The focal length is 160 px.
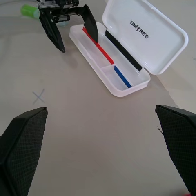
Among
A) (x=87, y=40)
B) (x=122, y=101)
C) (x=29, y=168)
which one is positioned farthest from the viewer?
(x=87, y=40)

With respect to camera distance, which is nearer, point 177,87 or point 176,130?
point 176,130

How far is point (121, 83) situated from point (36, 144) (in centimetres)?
22.8

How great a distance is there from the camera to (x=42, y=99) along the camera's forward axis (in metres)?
0.23

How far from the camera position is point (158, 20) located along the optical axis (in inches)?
10.81

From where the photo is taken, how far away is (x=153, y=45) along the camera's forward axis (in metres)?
0.30

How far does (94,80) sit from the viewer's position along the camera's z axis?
0.919 feet

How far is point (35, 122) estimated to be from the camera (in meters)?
0.08

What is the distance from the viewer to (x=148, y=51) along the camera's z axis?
30.6 cm

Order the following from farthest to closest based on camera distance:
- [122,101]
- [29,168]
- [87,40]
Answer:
[87,40] > [122,101] > [29,168]

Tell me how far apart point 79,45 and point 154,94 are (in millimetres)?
172

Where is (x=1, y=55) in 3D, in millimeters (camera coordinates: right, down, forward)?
(-170, -75, 274)

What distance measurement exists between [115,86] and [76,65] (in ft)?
0.27

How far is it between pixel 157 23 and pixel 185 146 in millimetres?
259

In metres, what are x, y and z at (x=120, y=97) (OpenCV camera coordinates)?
(0.036, 0.000, 0.268)

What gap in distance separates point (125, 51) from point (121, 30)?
0.05 meters

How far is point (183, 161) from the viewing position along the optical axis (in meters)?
0.08

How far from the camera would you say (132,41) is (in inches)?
12.93

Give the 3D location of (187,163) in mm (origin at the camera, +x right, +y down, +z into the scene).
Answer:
(39, 29, 73)

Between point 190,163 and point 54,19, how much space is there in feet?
0.97

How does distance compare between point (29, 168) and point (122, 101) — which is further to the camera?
point (122, 101)

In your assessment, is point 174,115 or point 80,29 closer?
point 174,115

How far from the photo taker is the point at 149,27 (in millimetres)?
291
